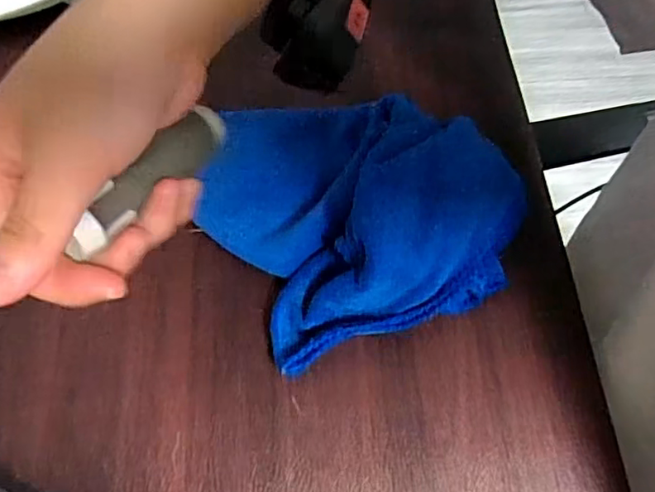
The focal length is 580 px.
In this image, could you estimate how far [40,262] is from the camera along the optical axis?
18.9 cm

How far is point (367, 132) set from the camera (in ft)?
1.184

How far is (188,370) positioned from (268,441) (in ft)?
0.205

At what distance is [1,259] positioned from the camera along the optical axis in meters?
0.186

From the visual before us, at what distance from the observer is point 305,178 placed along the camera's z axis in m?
0.364

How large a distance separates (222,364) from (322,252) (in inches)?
3.46

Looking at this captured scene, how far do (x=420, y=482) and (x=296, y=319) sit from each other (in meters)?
0.112

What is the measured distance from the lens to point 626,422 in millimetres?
374

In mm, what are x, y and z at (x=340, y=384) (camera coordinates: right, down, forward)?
(8, 80, 335)

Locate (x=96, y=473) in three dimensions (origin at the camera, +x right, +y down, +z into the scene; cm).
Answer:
(-12.5, 12.3, 32.1)

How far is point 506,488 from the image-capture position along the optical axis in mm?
307

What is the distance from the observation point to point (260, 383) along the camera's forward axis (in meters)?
0.338

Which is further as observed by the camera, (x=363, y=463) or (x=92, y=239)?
(x=363, y=463)

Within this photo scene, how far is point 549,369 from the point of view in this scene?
1.140 feet

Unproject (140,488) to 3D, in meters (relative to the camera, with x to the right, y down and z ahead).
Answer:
(-0.100, 0.129, 0.315)

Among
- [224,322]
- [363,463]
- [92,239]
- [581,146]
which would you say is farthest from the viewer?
[581,146]

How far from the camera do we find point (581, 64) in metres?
0.545

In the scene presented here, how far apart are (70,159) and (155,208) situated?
39 mm

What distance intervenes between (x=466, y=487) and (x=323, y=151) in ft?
0.693

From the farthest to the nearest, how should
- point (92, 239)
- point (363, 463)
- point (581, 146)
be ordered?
point (581, 146), point (363, 463), point (92, 239)

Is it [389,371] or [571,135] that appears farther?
[571,135]

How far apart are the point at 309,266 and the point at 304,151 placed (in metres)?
0.076

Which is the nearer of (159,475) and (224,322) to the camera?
(159,475)
